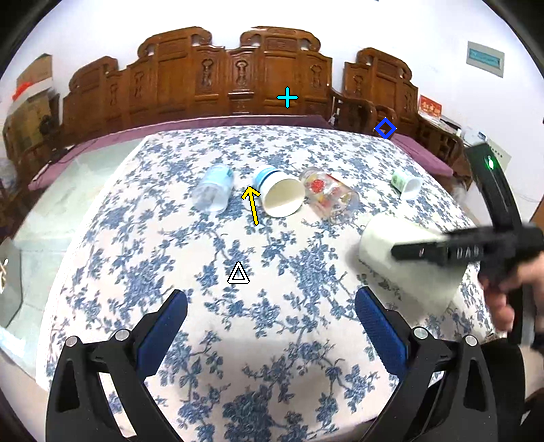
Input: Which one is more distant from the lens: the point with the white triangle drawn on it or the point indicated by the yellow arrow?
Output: point indicated by the yellow arrow
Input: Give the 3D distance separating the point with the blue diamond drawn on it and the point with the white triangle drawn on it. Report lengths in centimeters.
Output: 105.8
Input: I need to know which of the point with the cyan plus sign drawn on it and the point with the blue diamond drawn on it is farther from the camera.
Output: point with the cyan plus sign drawn on it
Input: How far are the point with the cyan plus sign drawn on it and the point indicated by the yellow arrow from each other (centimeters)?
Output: 110.3
